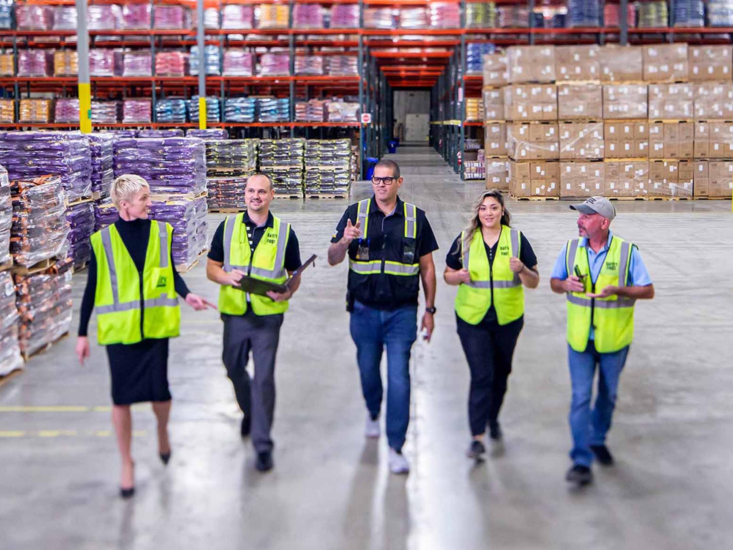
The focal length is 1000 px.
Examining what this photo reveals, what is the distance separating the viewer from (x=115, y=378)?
4.67m

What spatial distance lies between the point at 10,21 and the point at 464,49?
11047 millimetres

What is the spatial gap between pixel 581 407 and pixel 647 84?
52.8 ft

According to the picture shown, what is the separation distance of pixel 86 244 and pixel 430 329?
24.0 ft

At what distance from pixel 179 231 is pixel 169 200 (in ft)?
1.36

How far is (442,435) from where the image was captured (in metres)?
5.67

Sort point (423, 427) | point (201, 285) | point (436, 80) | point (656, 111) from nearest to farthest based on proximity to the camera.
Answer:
point (423, 427), point (201, 285), point (656, 111), point (436, 80)

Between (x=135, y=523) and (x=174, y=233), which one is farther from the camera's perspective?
(x=174, y=233)

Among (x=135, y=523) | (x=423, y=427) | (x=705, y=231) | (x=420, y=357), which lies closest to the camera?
(x=135, y=523)

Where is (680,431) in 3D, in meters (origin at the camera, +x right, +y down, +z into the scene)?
(1.81, 0.90, 5.76)

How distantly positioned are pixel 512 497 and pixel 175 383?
114 inches

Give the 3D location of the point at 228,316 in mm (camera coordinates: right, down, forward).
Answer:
(-704, 208, 5064)

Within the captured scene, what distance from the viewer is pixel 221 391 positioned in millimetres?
6596

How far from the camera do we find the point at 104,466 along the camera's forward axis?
5.12 meters

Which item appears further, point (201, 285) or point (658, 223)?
point (658, 223)

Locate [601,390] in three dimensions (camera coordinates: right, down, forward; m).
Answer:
(1.20, 0.59, 5.08)

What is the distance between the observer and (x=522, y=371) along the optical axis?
23.5ft

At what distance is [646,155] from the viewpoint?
2004 cm

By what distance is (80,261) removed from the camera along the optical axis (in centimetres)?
1152

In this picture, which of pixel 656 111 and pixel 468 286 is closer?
pixel 468 286

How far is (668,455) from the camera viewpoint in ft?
17.5

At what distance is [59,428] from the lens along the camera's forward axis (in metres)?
5.76

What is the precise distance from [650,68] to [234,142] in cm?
828
